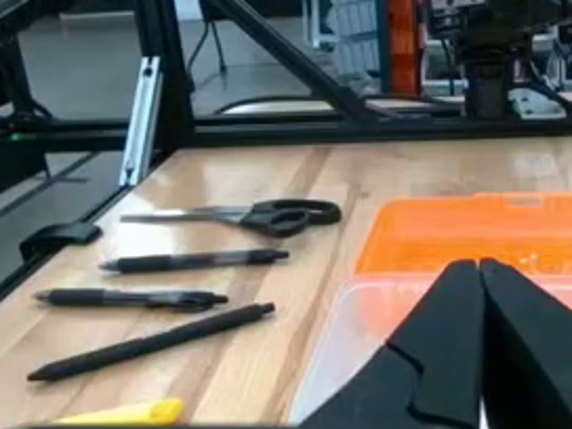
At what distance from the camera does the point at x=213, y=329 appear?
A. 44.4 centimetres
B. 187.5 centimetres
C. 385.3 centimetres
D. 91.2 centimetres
A. 44.4 centimetres

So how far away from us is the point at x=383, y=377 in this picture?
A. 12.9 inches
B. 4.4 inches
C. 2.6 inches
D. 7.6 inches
C. 2.6 inches

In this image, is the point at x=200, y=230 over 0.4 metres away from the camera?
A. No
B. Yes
B. Yes

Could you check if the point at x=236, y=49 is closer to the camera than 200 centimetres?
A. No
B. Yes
A. No

